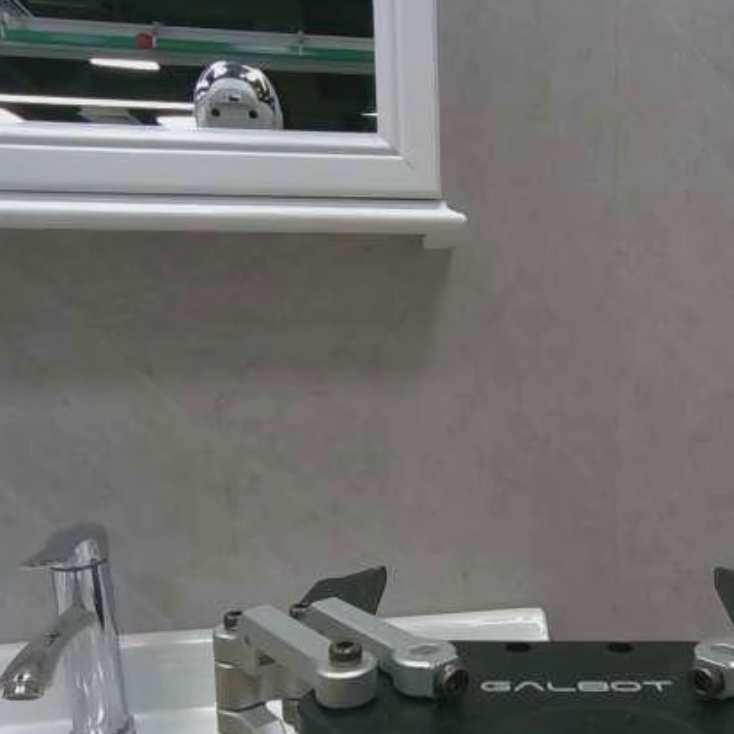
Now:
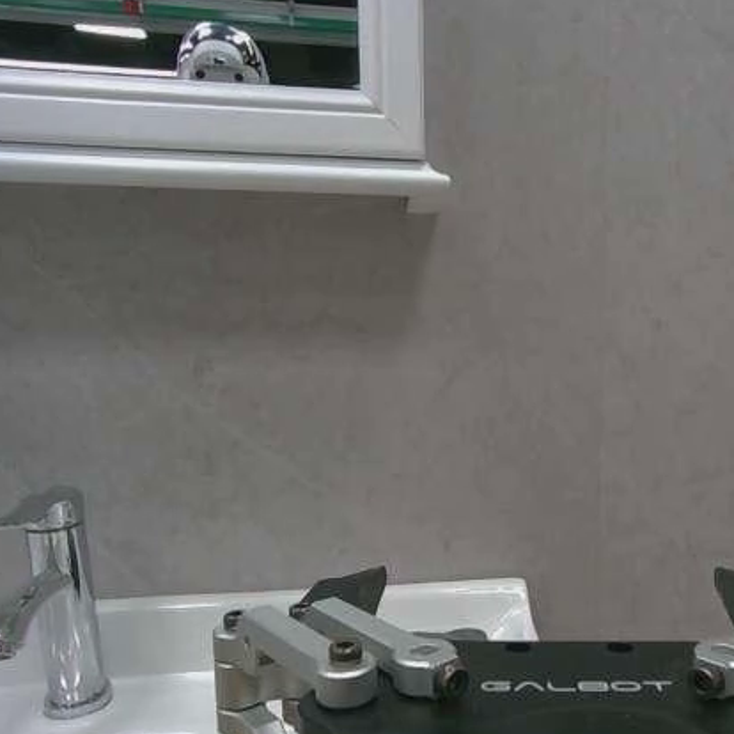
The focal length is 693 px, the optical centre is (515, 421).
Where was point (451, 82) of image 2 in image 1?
[464, 120]
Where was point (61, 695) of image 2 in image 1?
[85, 732]
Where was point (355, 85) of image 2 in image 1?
[371, 125]
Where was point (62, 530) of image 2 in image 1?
[88, 568]
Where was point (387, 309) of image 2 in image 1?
[403, 343]
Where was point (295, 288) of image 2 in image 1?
[313, 324]
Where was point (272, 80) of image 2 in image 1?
[285, 116]
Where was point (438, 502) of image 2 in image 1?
[456, 533]
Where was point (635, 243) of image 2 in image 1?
[647, 273]
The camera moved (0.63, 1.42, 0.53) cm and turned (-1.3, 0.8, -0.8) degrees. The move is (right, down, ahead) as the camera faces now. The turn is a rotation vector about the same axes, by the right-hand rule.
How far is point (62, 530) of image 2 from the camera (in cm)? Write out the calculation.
In image 1: (88, 568)
Lens distortion: small
Corrected for the turn = (88, 568) rotated by (1.3, -0.8, 0.8) degrees = (75, 547)
Shift in y = 547 − 530 = 17 px
Pixels from centre = 547 − 421 = 126 px
Depth = (focal length × move down − pixels from centre × move ahead) ÷ shift = (693 × 1.42 − 126 × 0.53) ÷ 17 = (984.06 − 66.78) ÷ 17 = 917.28 ÷ 17 = 54.0 cm
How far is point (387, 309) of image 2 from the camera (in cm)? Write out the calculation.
In image 1: (403, 343)
Lens distortion: small
Corrected for the turn = (403, 343) rotated by (1.3, -0.8, 0.8) degrees = (394, 325)
Shift in y = 325 − 309 = 16 px
Pixels from centre = 325 − 421 = -96 px
Depth = (focal length × move down − pixels from centre × move ahead) ÷ shift = (693 × 1.42 − (-96) × 0.53) ÷ 16 = (984.06 − (-50.88)) ÷ 16 = 1034.94 ÷ 16 = 64.7 cm
